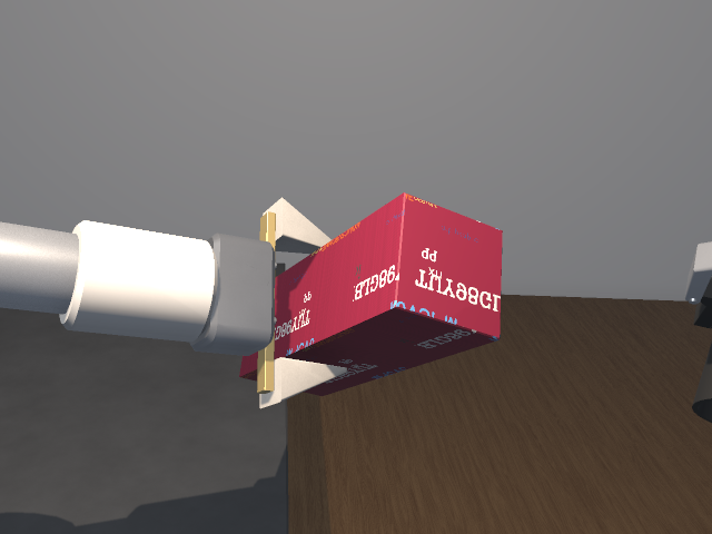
[INFO] the box near (389, 295)/the spot at pixel (266, 70) farther from lens: The spot at pixel (266, 70).
[INFO] the spot at pixel (680, 326) z-depth: 2.62 m.
[INFO] measured depth of the spot at pixel (278, 507): 0.65 m.
[INFO] range to the spot at pixel (111, 314): 0.39 m.
[INFO] the spot at pixel (395, 270) depth from viewpoint: 0.39 m.
